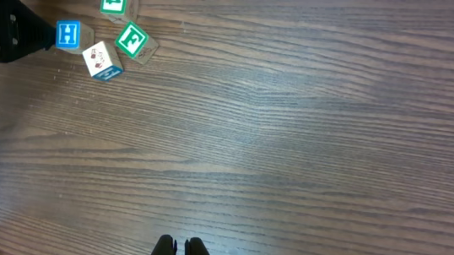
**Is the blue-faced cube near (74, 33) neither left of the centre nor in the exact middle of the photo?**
no

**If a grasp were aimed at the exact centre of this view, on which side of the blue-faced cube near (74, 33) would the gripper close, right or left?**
right

